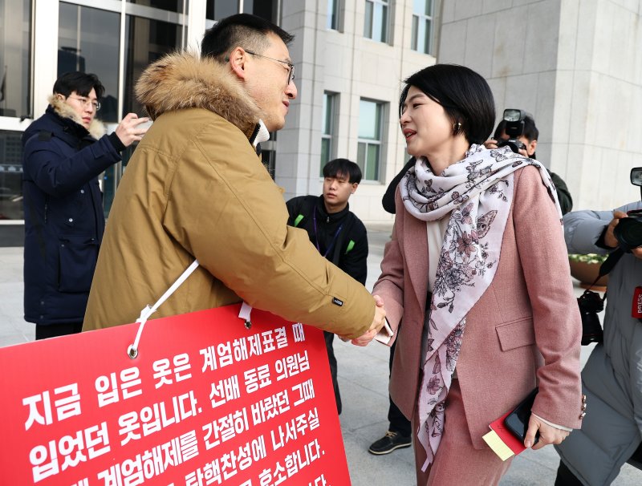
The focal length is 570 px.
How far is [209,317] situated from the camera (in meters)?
1.62

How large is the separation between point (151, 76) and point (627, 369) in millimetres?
2104

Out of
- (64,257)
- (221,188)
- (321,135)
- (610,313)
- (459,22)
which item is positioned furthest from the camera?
(321,135)

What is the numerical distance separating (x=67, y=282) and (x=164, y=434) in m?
1.96

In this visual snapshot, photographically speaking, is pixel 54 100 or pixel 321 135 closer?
pixel 54 100

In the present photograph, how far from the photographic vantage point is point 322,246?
376cm

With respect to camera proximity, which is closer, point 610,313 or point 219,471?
point 219,471

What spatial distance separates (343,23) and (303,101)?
13.1 feet

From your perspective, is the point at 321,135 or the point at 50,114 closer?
the point at 50,114

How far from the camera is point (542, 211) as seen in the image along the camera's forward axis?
5.86ft

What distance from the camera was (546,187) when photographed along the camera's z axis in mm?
1853

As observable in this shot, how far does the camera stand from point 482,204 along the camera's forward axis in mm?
1858

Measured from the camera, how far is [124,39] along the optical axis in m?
12.2

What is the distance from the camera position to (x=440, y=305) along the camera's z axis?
1896 mm

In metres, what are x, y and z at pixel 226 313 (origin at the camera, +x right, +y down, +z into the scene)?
(-0.28, 0.21, 1.67)

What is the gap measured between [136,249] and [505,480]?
8.77 ft

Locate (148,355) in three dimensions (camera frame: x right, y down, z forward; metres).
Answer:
(-0.44, 0.29, 1.45)

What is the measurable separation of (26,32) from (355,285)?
38.1 ft

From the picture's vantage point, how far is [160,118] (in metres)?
1.65

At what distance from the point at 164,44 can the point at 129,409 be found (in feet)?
42.6

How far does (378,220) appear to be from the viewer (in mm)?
20312

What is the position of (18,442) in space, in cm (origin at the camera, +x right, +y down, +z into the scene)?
(-63, 41, 118)

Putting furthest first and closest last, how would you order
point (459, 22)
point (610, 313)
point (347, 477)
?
point (459, 22)
point (610, 313)
point (347, 477)
